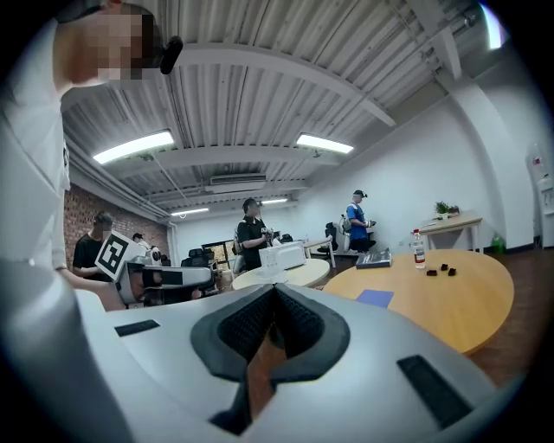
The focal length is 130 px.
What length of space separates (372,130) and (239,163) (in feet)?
10.592

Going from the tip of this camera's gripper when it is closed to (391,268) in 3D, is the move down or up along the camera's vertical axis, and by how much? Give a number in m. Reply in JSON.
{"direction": "down", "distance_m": 0.276}

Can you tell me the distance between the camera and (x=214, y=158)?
2191 millimetres

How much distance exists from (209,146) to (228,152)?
0.393 m

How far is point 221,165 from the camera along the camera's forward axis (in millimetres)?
2891

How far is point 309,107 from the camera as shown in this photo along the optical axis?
5.744 ft

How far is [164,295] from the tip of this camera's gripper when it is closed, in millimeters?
183

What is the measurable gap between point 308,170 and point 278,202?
1.798 meters

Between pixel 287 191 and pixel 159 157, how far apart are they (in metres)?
4.491

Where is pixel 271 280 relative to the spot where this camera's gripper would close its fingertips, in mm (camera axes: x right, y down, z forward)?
(-20, 392, 777)

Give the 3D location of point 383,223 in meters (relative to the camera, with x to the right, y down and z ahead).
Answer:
(2.485, 0.115, 2.512)

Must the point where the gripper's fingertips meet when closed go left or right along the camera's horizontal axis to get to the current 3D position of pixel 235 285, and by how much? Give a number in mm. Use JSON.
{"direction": "left", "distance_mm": 353}

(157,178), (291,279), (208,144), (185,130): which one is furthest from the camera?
(157,178)

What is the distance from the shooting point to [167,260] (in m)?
3.184

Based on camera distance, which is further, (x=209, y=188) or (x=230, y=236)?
(x=230, y=236)

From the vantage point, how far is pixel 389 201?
2311 millimetres

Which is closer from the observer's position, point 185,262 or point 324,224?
point 185,262

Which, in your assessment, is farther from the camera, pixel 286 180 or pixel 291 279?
pixel 286 180

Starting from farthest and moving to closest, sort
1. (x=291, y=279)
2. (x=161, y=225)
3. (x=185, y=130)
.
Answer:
(x=161, y=225), (x=185, y=130), (x=291, y=279)

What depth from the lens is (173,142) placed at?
1.190 metres

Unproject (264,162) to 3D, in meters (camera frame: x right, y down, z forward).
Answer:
(-0.277, -1.457, 3.204)

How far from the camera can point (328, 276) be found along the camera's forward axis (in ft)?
8.699

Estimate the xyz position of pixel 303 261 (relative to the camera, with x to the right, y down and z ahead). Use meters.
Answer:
(0.308, 0.472, 1.372)

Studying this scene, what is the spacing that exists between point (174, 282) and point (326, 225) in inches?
175.04

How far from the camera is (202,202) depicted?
4680 millimetres

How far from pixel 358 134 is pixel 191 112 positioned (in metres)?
3.448

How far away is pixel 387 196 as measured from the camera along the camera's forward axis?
233.3cm
